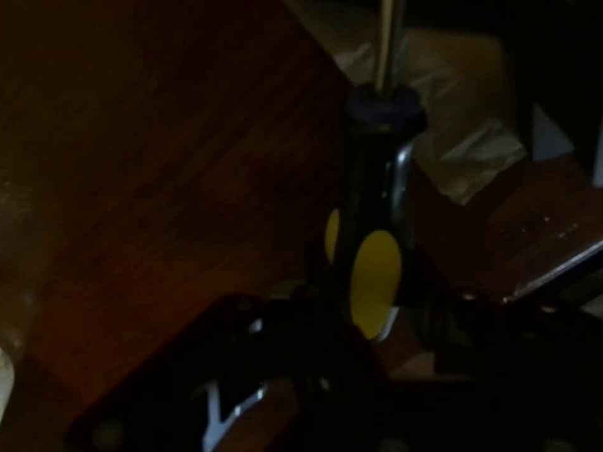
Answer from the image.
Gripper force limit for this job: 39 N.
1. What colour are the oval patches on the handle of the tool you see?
Yellow
2. Can you tell if the screwdriver at (377, 182) is more than 22 cm away from the camera?
no
3. depth of point (59, 269)
[centimetres]
17.2 cm
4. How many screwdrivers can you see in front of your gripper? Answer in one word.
One
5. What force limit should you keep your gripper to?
39 N
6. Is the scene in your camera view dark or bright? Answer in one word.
Dark
